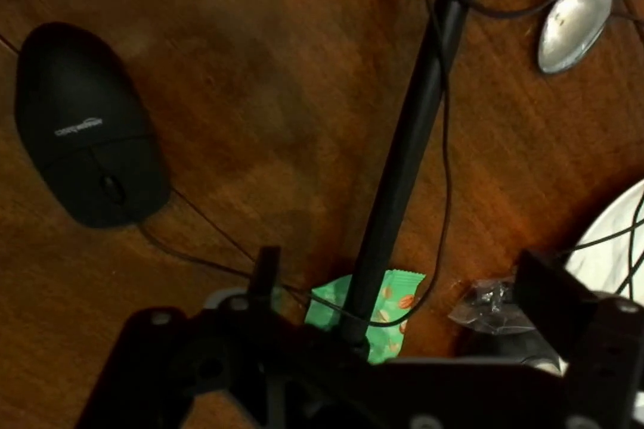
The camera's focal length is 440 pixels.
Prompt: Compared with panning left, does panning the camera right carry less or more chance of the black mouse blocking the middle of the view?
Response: Less.

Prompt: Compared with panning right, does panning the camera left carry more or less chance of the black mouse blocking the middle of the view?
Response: More.

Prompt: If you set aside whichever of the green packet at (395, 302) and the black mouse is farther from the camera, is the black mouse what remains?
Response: Yes.

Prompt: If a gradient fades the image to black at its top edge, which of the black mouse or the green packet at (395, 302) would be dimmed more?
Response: The black mouse.

